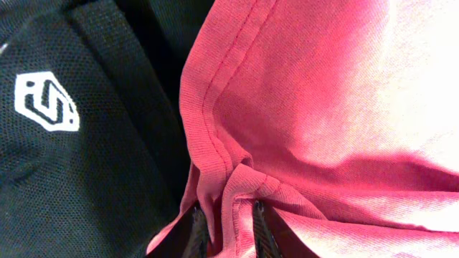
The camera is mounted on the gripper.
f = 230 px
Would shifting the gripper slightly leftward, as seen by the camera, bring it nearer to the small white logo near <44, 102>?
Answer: Yes
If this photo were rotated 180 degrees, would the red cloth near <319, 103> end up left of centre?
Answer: Yes
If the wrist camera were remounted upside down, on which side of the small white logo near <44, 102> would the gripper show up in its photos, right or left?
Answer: Left
